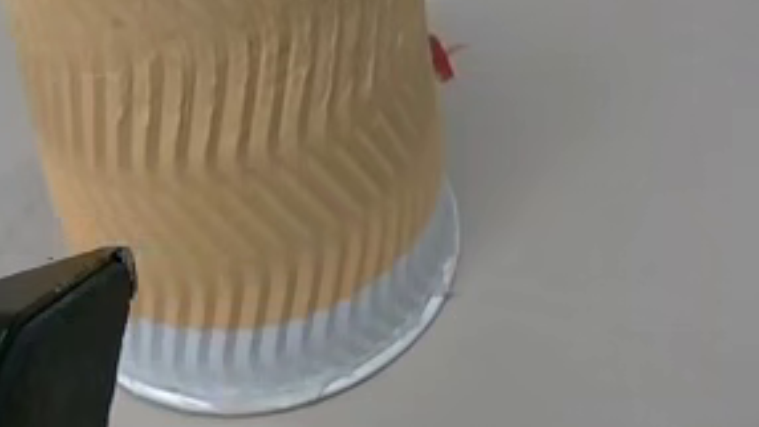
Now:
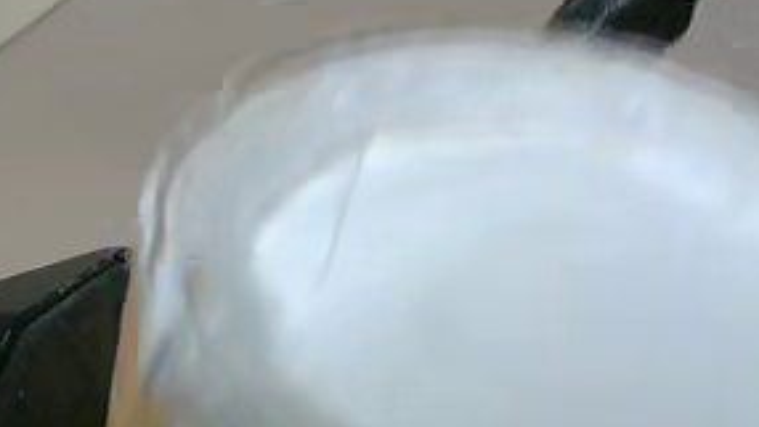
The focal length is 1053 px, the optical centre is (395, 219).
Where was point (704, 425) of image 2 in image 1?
out of view
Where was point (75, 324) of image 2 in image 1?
on the gripper
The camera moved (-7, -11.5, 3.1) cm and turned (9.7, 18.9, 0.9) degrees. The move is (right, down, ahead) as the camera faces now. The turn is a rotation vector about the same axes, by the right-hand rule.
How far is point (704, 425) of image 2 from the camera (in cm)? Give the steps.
Match in image 1: out of view, so can't triangulate
Depth by eye: about 6.6 cm
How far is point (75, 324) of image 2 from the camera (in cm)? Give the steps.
Match in image 1: it moves with the camera, so can't triangulate
Depth by eye: about 7.9 cm
